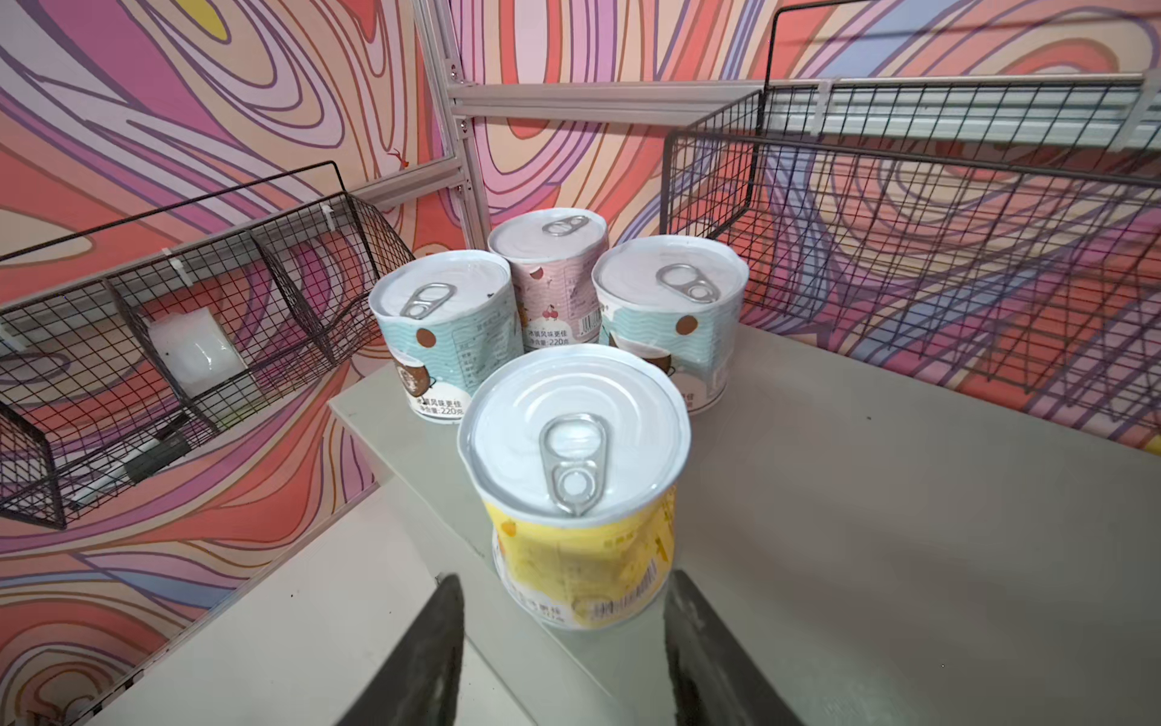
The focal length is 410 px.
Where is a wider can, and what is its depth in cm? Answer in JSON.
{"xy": [574, 429], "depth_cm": 11.6}
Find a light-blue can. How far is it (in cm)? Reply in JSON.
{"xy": [671, 281], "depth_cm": 19.9}
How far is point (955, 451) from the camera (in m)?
0.181
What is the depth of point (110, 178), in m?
0.383
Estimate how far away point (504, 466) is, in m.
0.106
